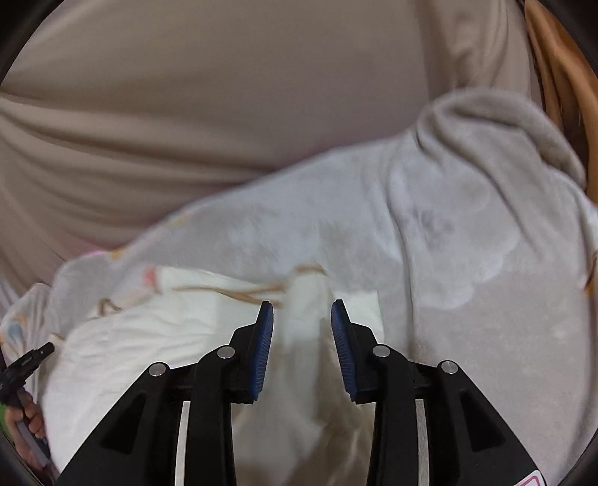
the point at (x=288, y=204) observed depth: 32.4 cm
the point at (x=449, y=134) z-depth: 24.0 cm
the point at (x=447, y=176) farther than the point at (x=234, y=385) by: 17.9 cm
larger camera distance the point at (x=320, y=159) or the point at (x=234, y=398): the point at (x=320, y=159)
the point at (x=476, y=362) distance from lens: 12.0 cm
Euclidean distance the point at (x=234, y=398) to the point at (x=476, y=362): 16.6 cm
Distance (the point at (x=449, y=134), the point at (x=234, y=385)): 35.1 cm
